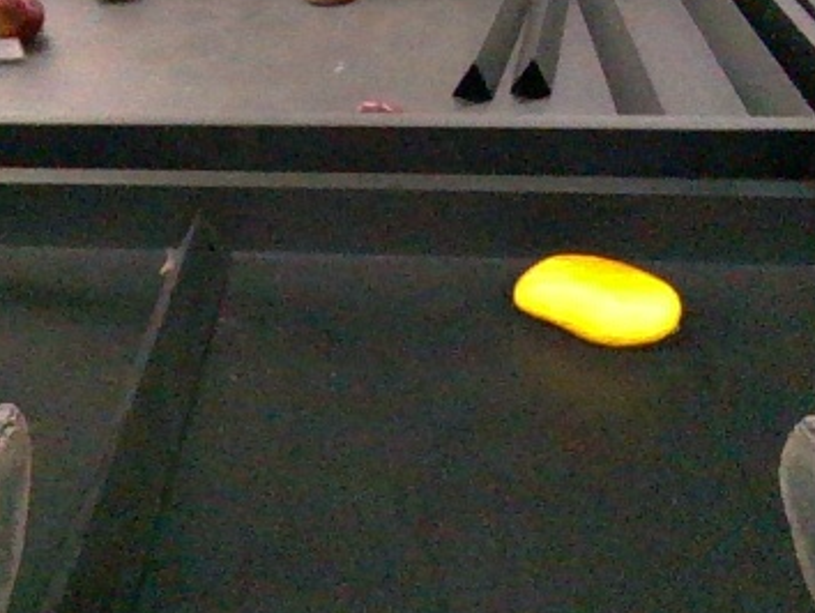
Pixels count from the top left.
If this image were projected onto a thin screen and watched from in front of the screen, would the yellow oval fruit located at (608, 303) appear to the left or right of the red fruit located at (10, 10)? Right
Suppose the yellow oval fruit located at (608, 303) and the red fruit located at (10, 10) traded spots. Would the yellow oval fruit located at (608, 303) then be farther from the camera than the red fruit located at (10, 10)? Yes
Suppose the camera faces due south. Is the yellow oval fruit located at (608, 303) on the east or west side of the red fruit located at (10, 10)? West
With equal real widths, which would appear narrower in the image: the yellow oval fruit located at (608, 303) or the red fruit located at (10, 10)? The red fruit
